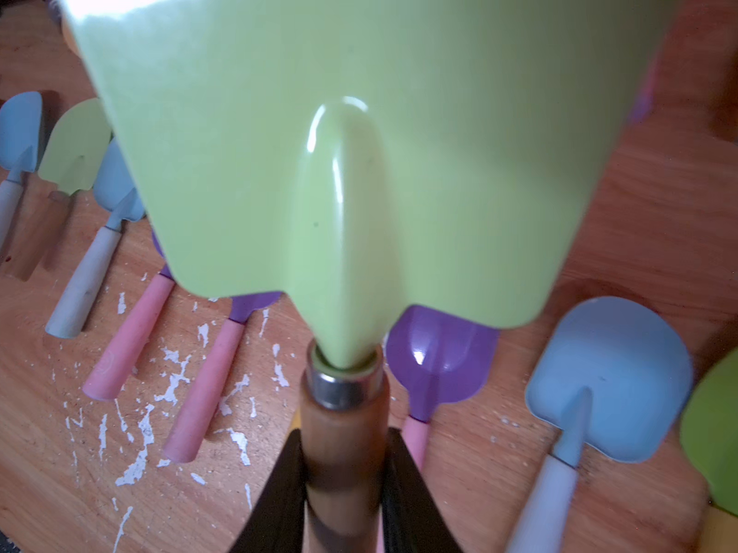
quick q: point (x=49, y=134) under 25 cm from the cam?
No.
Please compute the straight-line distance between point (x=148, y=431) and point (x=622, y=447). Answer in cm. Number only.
35.4
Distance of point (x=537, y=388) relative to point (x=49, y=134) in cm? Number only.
53.7
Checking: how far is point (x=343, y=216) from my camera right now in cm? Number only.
4.8
